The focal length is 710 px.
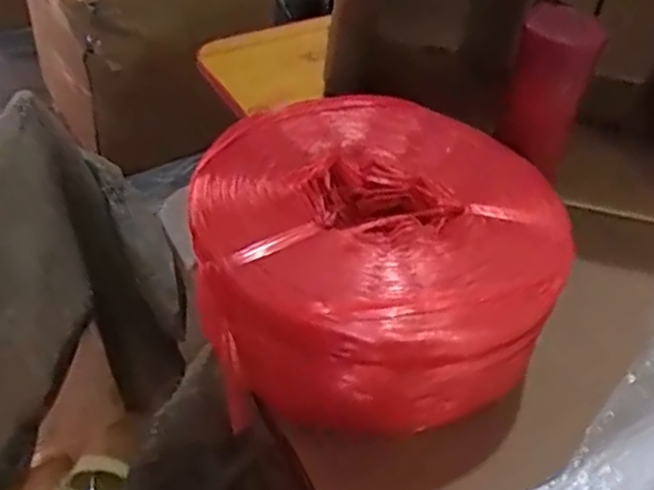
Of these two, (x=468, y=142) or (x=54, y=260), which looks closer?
(x=468, y=142)

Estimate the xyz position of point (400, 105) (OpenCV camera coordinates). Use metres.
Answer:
(0.066, -0.126, 0.634)

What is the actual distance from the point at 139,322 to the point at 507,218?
0.637m

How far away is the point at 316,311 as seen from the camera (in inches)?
18.26

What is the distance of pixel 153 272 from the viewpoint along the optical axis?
3.179 feet

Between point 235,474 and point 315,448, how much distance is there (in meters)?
0.121

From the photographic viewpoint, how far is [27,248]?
0.826m

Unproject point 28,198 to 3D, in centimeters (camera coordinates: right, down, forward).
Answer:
(-35.0, -5.5, 81.8)

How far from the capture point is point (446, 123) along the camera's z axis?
621 millimetres

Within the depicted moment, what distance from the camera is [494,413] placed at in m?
0.556

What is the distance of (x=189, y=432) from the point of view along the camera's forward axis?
2.059 feet

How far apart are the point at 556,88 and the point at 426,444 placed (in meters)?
0.313

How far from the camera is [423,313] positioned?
0.477 metres

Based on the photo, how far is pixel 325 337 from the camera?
477 mm

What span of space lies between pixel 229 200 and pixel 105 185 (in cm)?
38.4

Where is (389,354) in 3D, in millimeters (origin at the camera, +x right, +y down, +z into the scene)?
(42, 74, 480)

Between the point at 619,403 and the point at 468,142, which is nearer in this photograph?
the point at 619,403

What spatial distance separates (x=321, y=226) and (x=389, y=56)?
464mm

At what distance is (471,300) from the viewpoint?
1.603 ft

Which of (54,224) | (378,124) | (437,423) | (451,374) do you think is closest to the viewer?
(451,374)

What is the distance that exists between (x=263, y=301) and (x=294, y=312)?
24 millimetres

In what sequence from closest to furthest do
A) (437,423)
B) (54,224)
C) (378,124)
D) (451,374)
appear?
(451,374) → (437,423) → (378,124) → (54,224)

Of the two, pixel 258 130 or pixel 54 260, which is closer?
pixel 258 130
